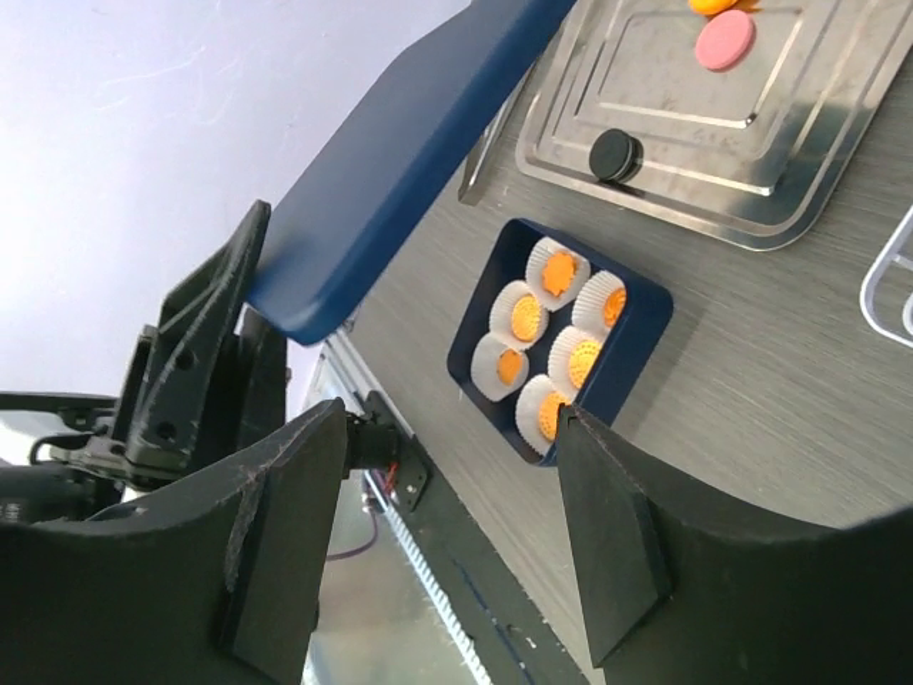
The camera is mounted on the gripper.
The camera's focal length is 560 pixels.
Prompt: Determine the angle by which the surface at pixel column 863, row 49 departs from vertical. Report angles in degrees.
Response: about 90 degrees

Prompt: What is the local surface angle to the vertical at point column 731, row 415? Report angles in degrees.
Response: about 90 degrees

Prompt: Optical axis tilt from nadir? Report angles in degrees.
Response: about 54 degrees

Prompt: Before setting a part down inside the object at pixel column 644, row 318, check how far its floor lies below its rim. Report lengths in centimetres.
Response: about 5 cm

